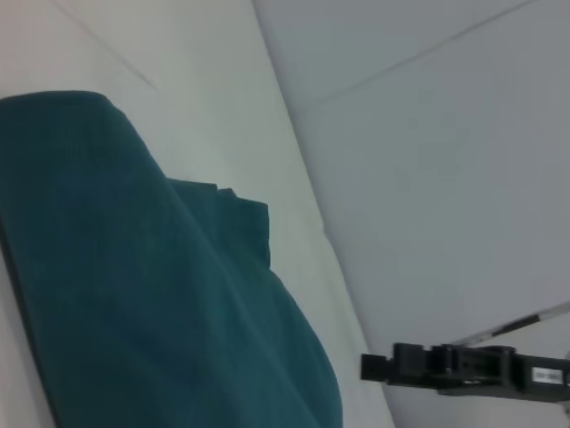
The camera sees pixel (515, 56) at a depth of 89 centimeters.
The z-distance from the camera to the shirt located at (153, 325) is 29 centimeters.
Between pixel (47, 237) and pixel (56, 69), the one closer to the camera is pixel (47, 237).
Looking through the camera, pixel (11, 28) is about 37 centimeters away.
The distance from the camera to pixel (335, 230) is 94 centimeters.
In this image, the depth of pixel (502, 309) is roughly 83 centimeters.
In camera coordinates, pixel (354, 310) has a depth of 90 centimeters.
